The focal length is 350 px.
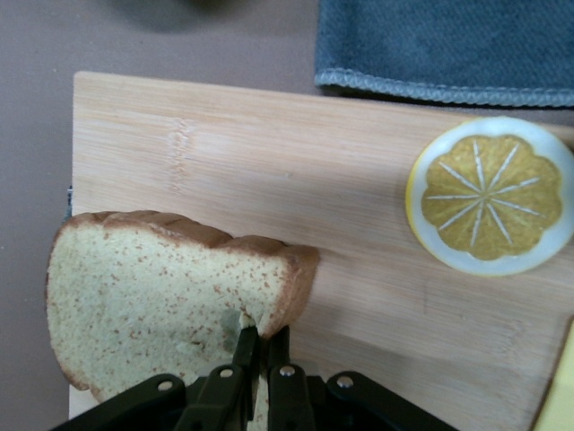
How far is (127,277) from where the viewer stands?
16.6 centimetres

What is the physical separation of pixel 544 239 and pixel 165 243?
151 mm

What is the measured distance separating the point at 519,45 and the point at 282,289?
0.127 metres

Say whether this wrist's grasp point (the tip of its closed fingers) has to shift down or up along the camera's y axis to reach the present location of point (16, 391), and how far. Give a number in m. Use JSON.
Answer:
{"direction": "down", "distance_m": 0.069}

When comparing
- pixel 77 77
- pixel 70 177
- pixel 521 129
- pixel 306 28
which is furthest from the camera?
pixel 70 177

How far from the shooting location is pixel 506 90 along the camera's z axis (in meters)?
0.129

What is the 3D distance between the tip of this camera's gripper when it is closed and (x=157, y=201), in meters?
0.089

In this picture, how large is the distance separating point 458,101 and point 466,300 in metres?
0.078

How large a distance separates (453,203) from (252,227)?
0.086 metres

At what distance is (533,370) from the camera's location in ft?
0.440

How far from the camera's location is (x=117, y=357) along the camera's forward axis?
176 mm

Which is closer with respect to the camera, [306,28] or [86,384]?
[306,28]

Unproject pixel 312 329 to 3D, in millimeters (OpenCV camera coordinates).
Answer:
(11, 52, 161)

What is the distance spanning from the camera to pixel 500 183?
0.124 m

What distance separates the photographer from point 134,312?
0.168 m

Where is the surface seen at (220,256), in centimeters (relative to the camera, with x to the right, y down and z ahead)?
(-2.9, 1.7, 14.8)

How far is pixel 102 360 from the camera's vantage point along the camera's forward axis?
0.180m

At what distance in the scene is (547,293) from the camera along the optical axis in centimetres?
12.8

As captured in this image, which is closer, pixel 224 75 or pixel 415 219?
pixel 415 219

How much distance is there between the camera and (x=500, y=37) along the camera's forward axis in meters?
0.127

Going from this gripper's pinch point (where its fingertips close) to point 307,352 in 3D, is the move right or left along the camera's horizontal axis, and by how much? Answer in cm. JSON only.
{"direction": "right", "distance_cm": 1.9}

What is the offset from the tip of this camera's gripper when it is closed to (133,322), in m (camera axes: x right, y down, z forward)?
(-0.066, -0.008, 0.005)

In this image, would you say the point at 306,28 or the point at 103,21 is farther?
the point at 103,21

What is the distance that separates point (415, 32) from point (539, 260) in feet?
0.321

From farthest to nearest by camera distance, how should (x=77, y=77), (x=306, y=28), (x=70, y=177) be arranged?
1. (x=70, y=177)
2. (x=77, y=77)
3. (x=306, y=28)

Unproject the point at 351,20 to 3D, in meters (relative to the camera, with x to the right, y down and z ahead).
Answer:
(0.025, -0.080, 0.140)
